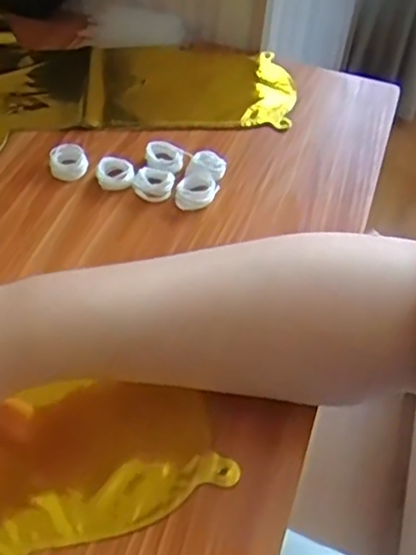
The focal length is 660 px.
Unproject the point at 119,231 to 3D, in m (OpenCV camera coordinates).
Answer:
(-0.063, -0.033, 0.471)

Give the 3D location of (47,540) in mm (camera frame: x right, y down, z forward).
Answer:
(-77, 124, 325)

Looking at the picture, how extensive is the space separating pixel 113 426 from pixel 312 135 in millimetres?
300

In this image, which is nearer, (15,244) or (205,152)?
(15,244)

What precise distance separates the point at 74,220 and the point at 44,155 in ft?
0.239

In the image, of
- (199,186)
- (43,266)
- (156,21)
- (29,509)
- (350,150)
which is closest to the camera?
(29,509)

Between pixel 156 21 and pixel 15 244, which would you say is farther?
pixel 156 21

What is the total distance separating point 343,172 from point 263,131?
7.3 cm

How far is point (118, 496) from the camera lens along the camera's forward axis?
344 millimetres

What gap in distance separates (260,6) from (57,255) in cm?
33.0

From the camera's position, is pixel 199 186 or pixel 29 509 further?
pixel 199 186

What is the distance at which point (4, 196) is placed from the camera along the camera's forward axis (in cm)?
47.4

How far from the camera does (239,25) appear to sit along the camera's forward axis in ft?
2.062

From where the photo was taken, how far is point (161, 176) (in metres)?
0.493

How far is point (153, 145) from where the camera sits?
51.3 centimetres

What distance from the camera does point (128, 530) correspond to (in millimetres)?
331

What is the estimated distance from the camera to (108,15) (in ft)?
2.065

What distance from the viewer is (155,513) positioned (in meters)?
0.338

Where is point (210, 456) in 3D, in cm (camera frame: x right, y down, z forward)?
(0.1, 9.2, 35.8)

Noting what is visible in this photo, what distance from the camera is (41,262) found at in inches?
17.29

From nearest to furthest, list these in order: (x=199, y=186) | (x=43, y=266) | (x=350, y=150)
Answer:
(x=43, y=266) → (x=199, y=186) → (x=350, y=150)

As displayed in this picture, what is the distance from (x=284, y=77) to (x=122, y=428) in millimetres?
368

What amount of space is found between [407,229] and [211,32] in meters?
1.392
